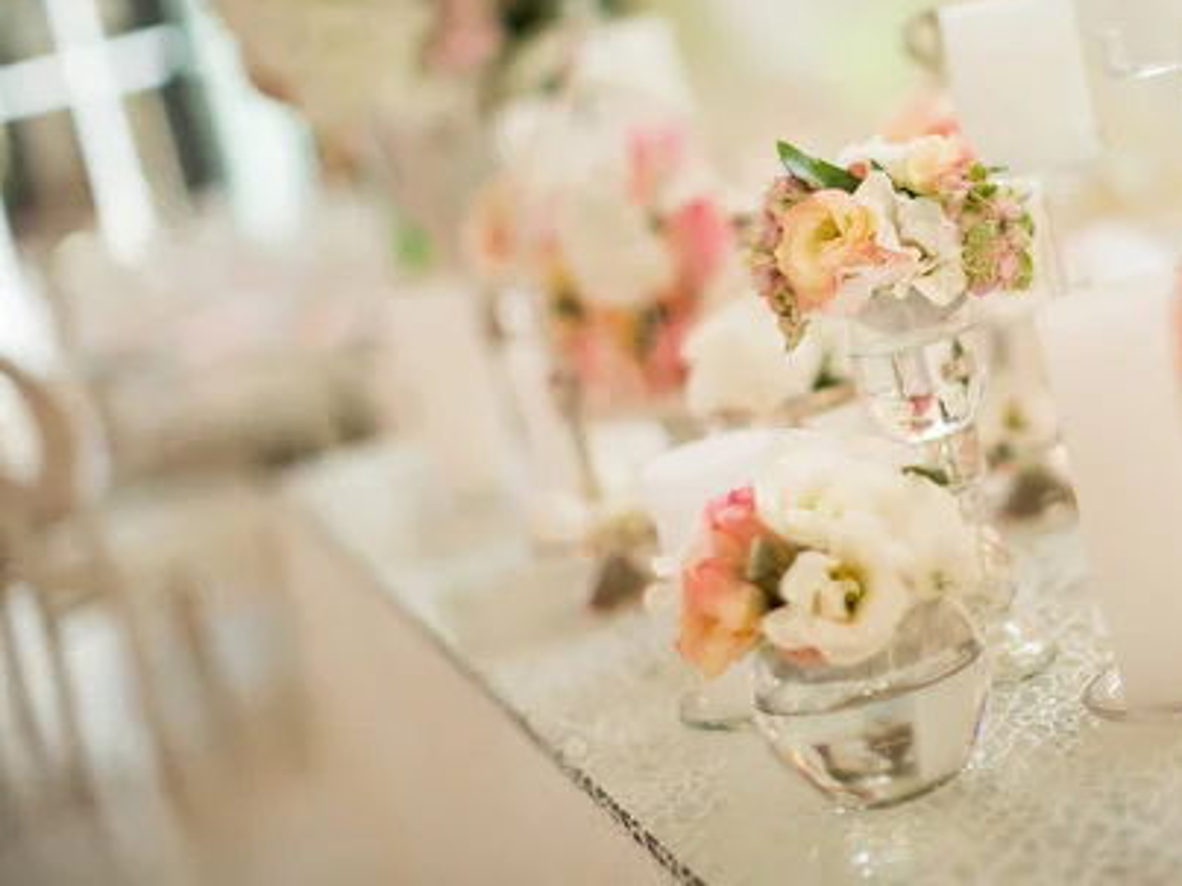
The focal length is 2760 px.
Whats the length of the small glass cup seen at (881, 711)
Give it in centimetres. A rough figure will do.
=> approximately 10 cm
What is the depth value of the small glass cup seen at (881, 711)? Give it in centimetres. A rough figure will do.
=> approximately 114 cm
